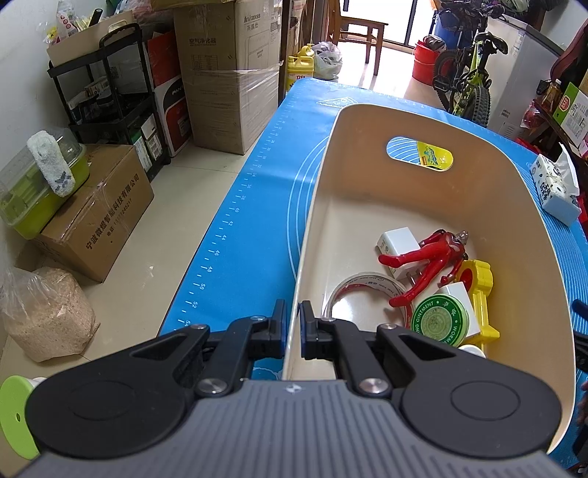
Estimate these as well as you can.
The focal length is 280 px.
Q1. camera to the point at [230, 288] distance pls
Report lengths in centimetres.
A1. 25.4 cm

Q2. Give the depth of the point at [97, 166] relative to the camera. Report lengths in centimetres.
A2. 68.7 cm

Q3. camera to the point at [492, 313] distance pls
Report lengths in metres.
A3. 0.217 m

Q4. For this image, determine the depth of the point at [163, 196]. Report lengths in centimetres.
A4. 92.7 cm

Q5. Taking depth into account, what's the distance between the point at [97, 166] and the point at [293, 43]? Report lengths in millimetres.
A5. 1236 mm

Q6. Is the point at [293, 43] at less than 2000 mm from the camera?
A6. Yes

